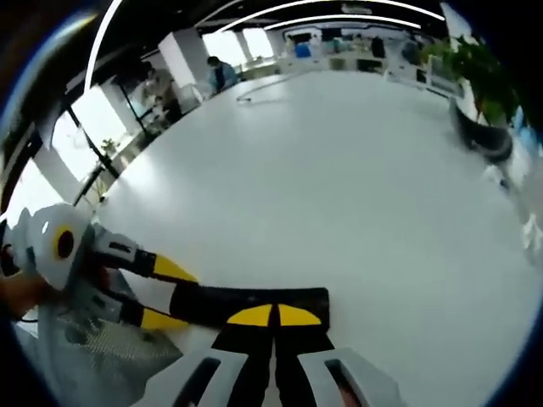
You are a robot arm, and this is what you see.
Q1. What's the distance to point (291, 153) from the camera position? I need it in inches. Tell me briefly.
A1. In this image, the depth of point (291, 153) is roughly 10.2 in.

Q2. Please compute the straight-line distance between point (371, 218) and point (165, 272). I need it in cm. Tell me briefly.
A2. The distance of point (371, 218) from point (165, 272) is about 20.8 cm.

